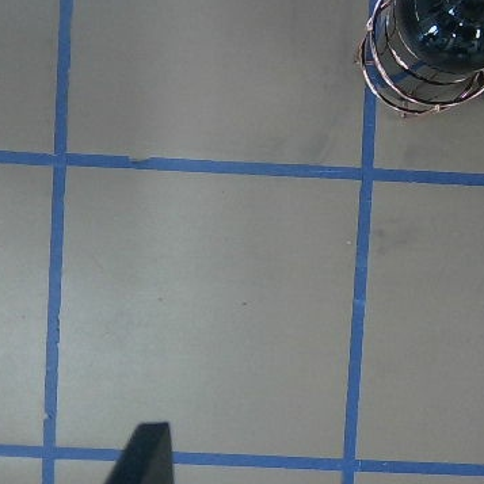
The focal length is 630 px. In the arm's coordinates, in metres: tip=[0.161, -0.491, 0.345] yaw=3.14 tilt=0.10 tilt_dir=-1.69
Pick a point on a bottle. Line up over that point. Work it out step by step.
Bottle: at (453, 11)
Spot straight below the gripper: (324, 276)
Offset right in the picture ~ 0.064 m
Offset up in the picture ~ 0.155 m
Picture right, in the arm's axes = (cos(yaw), sin(yaw)) = (cos(3.14), sin(3.14)) = (-1.000, 0.002)
Picture up, in the arm's axes = (-sin(yaw), cos(yaw)) = (-0.002, -1.000)
Move = offset right * picture right + offset up * picture up = 0.064 * (-1.000, 0.002) + 0.155 * (-0.002, -1.000) = (-0.064, -0.155) m
Target = tip + move = (0.161, -0.491) + (-0.064, -0.155) = (0.097, -0.646) m
Distance to move = sqrt((-0.064)**2 + (-0.155)**2) = 0.168 m
Lined up to begin with (within 0.02 m)? 0.168 >= 0.02, so no
